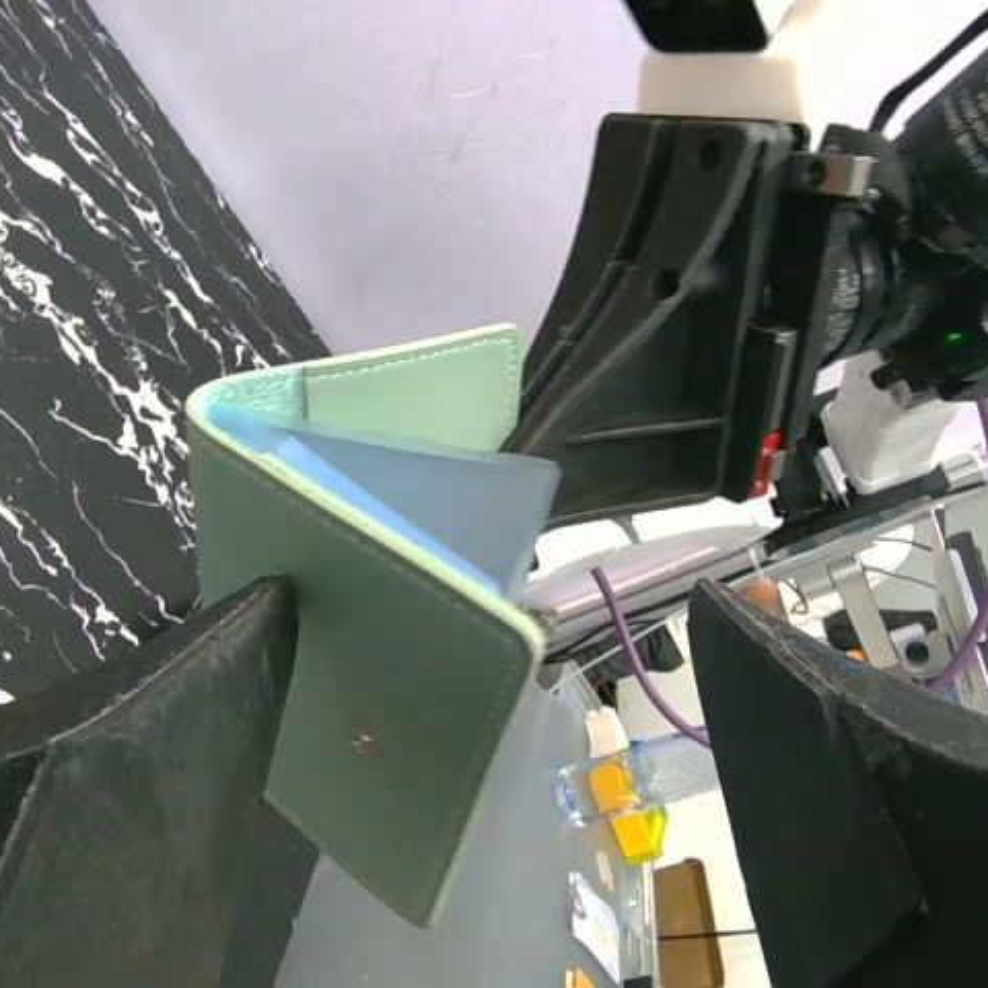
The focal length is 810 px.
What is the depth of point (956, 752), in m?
0.069
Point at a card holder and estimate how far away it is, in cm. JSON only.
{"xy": [418, 657], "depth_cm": 12.9}
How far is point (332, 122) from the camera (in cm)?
62.7
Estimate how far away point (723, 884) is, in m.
2.448
